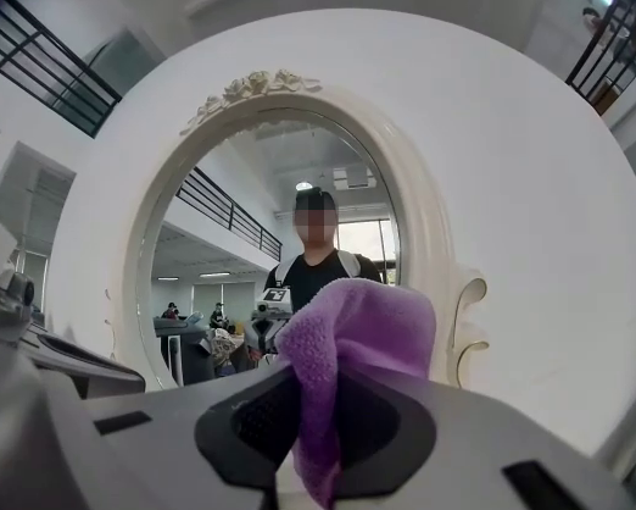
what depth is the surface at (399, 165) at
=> 19.0 centimetres.
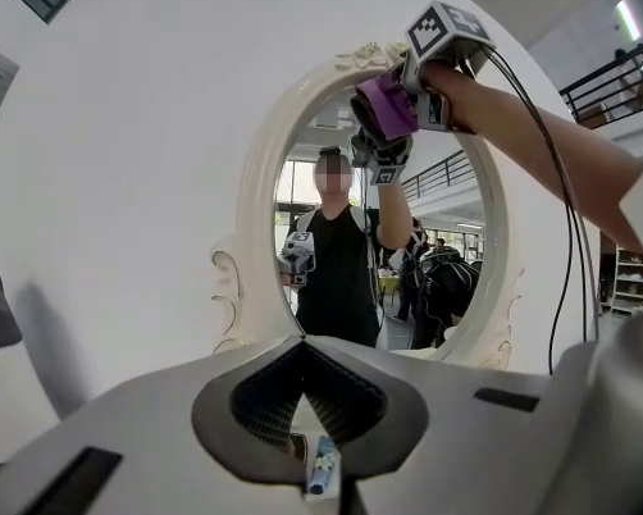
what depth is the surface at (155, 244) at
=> 22.6 centimetres.
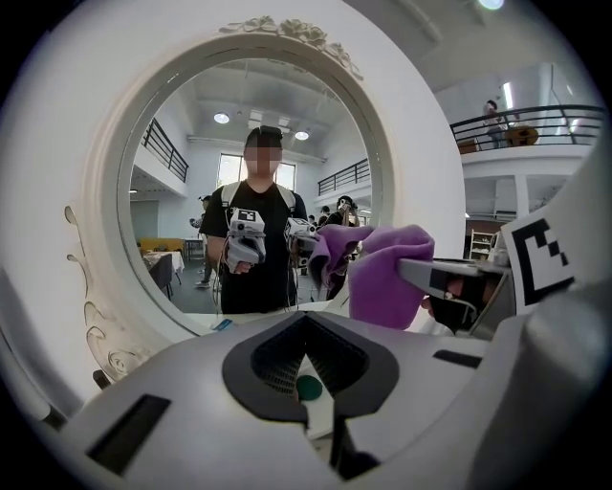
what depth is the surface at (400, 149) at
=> 25.9 centimetres.
